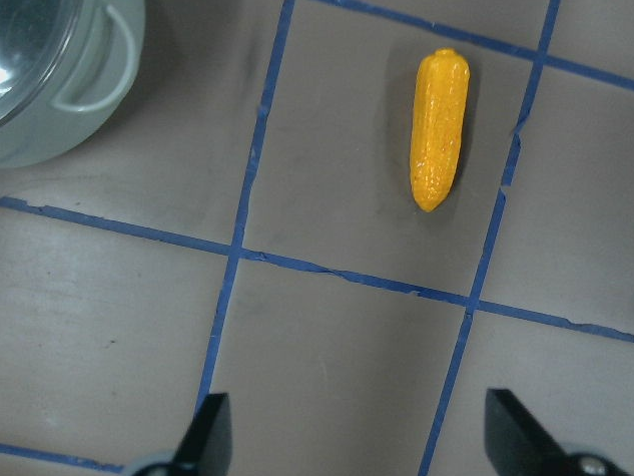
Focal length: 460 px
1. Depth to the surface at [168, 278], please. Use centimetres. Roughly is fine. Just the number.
44
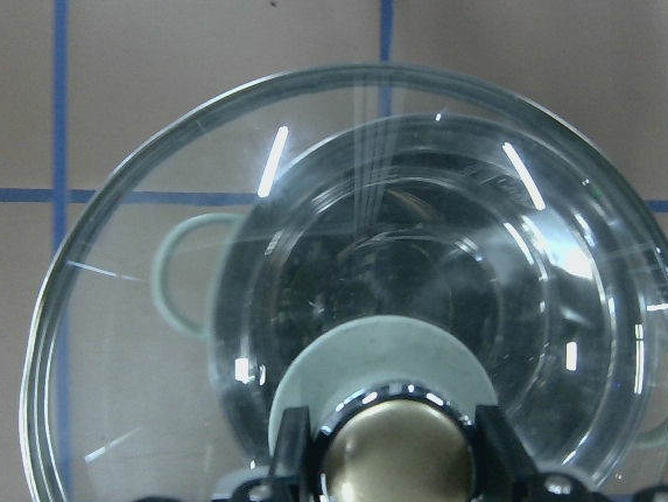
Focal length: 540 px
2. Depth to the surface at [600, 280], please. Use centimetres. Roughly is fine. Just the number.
21
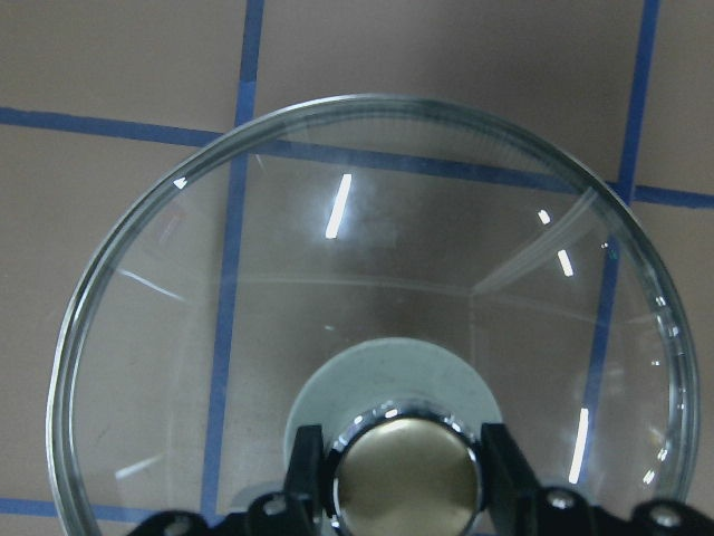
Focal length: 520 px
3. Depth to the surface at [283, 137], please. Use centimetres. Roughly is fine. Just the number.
20
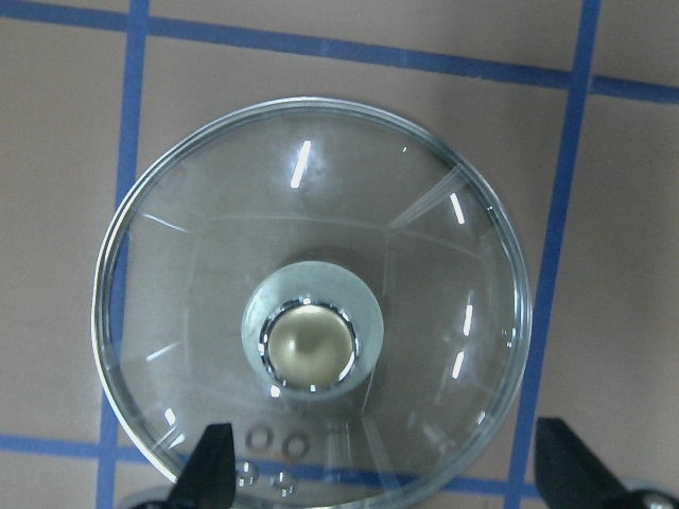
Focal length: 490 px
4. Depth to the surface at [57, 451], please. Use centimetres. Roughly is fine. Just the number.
28
